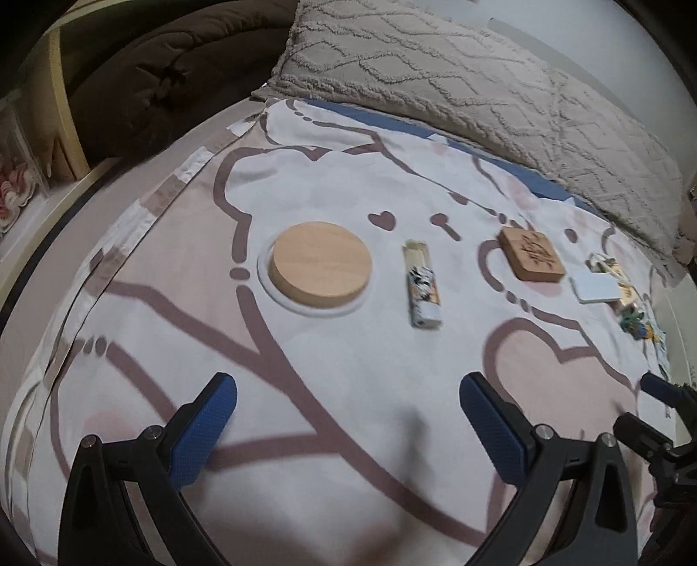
Input: What's the distance from my viewpoint to the surface at (547, 447)? Tell me briefly.
Output: 53 millimeters, roughly.
Input: Quick one: the surface at (464, 484) nearer the lens than the surface at (196, 163)?
Output: yes
Input: ok so the surface at (400, 258) and the surface at (369, 355), which one is further away from the camera in this shot
Tell me briefly.
Output: The surface at (400, 258) is further away.
Input: Compute the norm of the vector from the surface at (196, 163) to the surface at (477, 474). Tell me briefly.
Output: 299 millimeters or so.
Input: which is nearer, the surface at (477, 474) or the surface at (384, 301)
Tell me briefly.
Output: The surface at (477, 474), I think.
Input: What is the true 3D distance from the surface at (547, 447) to the surface at (384, 301)? Tell me briefly.
Output: ~138 millimeters
